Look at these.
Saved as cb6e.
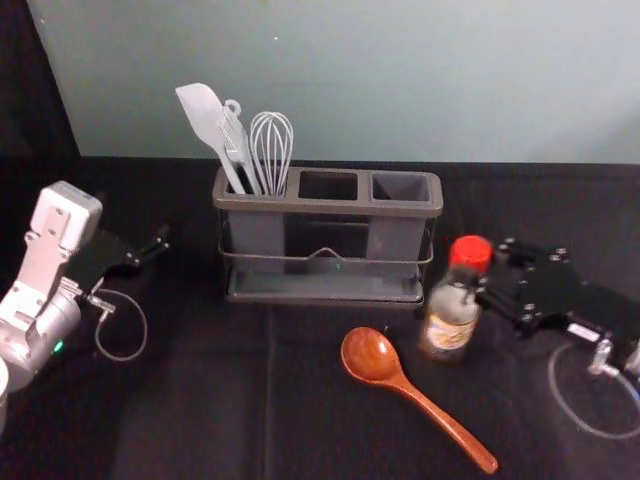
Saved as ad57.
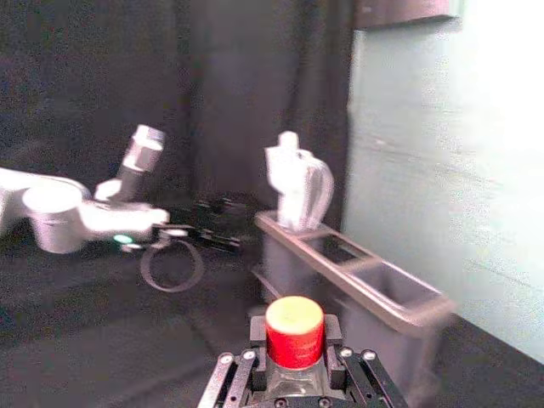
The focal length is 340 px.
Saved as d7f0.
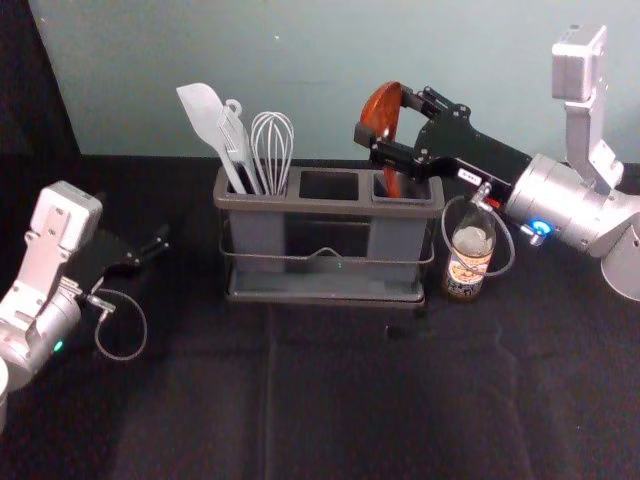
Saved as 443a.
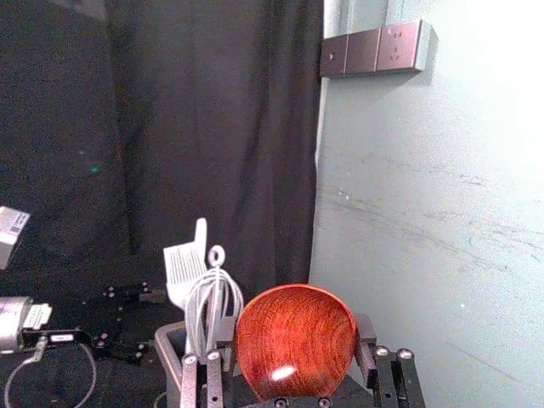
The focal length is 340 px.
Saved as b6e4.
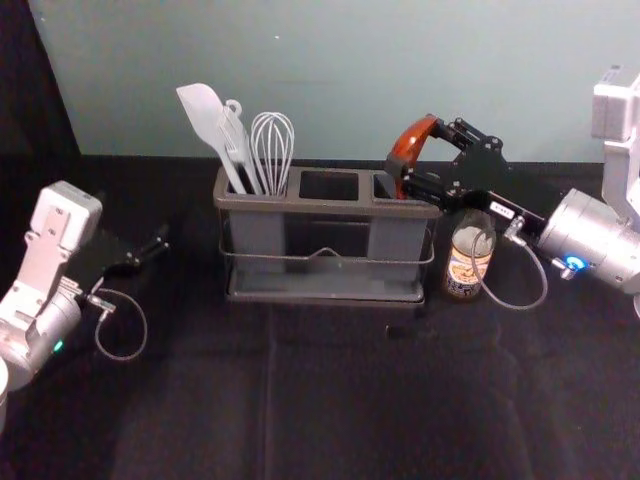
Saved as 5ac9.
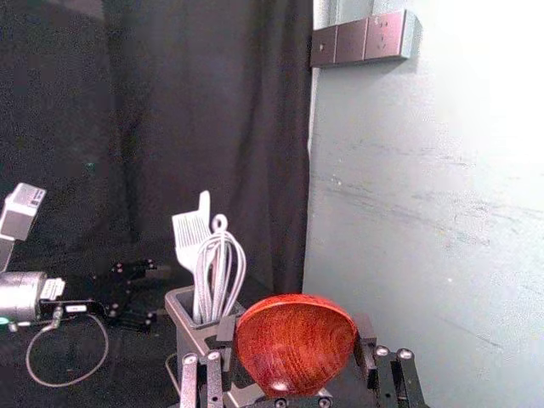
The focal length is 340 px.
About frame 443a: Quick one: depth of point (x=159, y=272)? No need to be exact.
Around 31 inches

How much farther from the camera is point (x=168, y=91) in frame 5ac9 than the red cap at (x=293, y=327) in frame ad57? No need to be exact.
25 inches

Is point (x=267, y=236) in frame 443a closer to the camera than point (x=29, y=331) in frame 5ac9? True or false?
False

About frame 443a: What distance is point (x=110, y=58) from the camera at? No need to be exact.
Around 26 inches

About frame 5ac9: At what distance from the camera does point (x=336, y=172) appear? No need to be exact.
Around 35 inches

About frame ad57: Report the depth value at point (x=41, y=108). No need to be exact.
Around 28 inches

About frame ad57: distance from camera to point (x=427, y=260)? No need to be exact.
Around 35 inches

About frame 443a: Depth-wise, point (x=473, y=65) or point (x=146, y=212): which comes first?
Point (x=473, y=65)

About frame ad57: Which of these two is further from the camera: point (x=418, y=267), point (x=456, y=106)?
Point (x=418, y=267)

